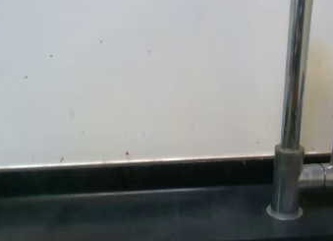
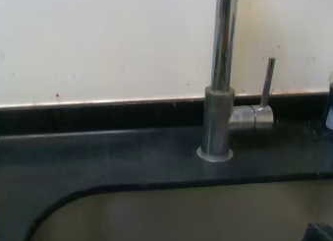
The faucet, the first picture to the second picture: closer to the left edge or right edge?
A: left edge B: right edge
A: left edge

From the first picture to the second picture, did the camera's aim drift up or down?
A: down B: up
A: down

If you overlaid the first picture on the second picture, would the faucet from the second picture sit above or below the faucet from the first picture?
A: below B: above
B: above

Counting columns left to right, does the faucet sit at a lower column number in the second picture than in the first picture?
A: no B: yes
B: yes

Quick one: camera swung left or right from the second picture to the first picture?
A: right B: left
B: left

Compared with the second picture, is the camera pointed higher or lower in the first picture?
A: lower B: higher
B: higher

